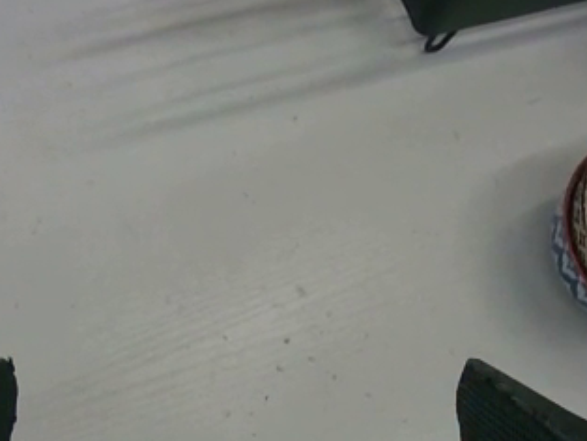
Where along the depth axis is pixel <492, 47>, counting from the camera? Roughly 19.3 inches.
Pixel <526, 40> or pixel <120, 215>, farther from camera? The farther one is pixel <526, 40>.
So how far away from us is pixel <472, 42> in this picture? 19.2 inches.
